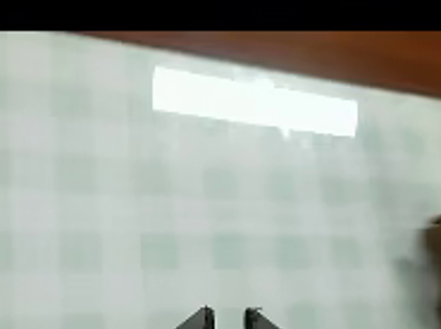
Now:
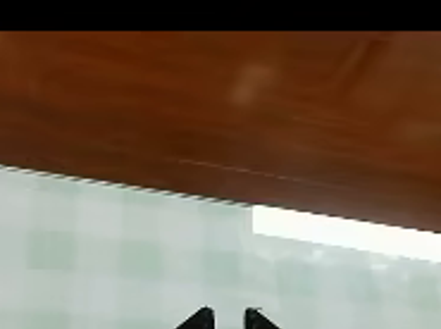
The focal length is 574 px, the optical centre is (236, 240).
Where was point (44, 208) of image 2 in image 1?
out of view
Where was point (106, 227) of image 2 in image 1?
out of view
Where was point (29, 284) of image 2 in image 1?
out of view
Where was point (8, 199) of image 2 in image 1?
out of view
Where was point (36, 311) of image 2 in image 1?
out of view
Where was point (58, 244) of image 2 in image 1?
out of view
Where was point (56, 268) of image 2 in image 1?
out of view
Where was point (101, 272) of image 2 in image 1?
out of view
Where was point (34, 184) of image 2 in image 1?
out of view
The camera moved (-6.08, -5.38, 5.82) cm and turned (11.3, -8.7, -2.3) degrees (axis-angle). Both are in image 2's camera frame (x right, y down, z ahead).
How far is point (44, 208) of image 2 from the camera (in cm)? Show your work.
In image 1: out of view, so can't triangulate
Depth by eye ≈ 51.3 cm
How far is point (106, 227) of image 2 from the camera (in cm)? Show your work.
In image 1: out of view, so can't triangulate
Depth by eye ≈ 52.5 cm
